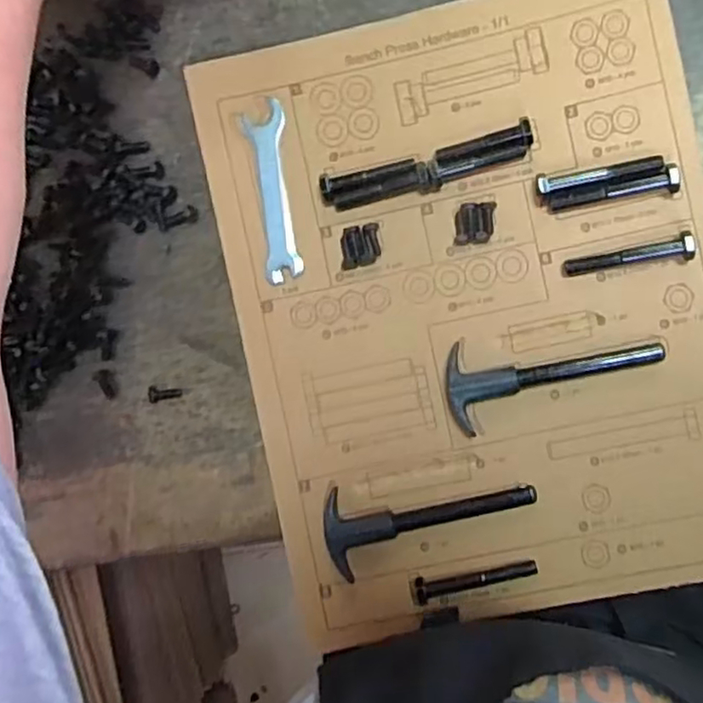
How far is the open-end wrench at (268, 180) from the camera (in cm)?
40.8
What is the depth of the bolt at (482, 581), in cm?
40.3
